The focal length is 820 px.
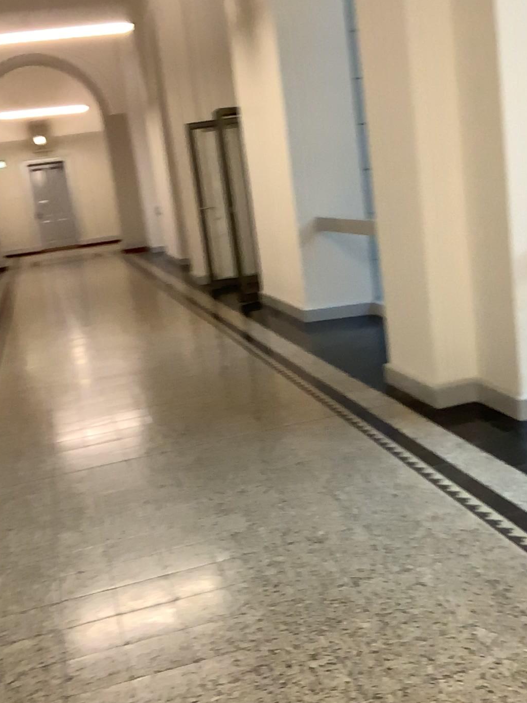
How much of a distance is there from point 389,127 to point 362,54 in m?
0.50

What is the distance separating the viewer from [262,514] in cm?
353

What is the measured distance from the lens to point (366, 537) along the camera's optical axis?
320 cm

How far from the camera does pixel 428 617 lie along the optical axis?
102 inches

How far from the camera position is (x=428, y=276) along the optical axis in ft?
14.9

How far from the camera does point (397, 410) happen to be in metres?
4.69

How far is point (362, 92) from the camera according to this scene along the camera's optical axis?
4888 mm

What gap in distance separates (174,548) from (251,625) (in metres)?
0.71

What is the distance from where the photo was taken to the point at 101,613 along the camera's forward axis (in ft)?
9.46

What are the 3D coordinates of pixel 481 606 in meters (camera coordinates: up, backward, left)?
(-0.81, -2.62, -0.69)

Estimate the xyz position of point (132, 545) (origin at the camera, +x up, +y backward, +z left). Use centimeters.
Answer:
(-80, -340, 54)

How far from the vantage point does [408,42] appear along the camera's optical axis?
4.29 meters

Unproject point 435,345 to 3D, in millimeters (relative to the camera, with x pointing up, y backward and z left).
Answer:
(33, -4668, -975)

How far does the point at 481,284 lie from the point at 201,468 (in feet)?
5.85

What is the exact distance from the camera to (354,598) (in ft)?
9.08
